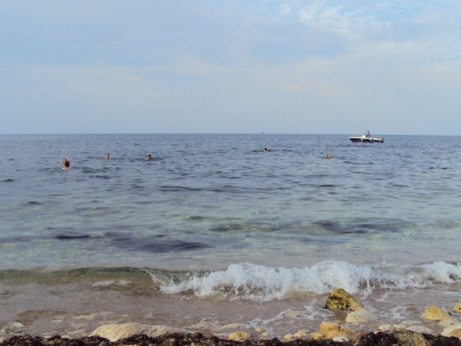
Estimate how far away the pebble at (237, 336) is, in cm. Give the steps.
Endpoints: (228, 336), (249, 336)
True size ≈ 26.7 cm
Size in the image = 249 − 228 = 21 px
Focal length ≈ 400 px
Distance = focal length × true size ÷ size in the image = 400 × 26.7 ÷ 21 = 508.6 cm
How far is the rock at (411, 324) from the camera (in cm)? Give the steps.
Endpoints: (400, 324), (421, 321)
True size ≈ 29.6 cm
Size in the image = √((421 − 400)² + (324 − 321)²) = 21 px
Distance = focal length × true size ÷ size in the image = 400 × 29.6 ÷ 21 = 563.8 cm
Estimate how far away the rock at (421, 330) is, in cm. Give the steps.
Endpoints: (406, 327), (432, 333)
True size ≈ 35.6 cm
Size in the image = √((432 − 406)² + (333 − 327)²) = 27 px
Distance = focal length × true size ÷ size in the image = 400 × 35.6 ÷ 27 = 527.4 cm
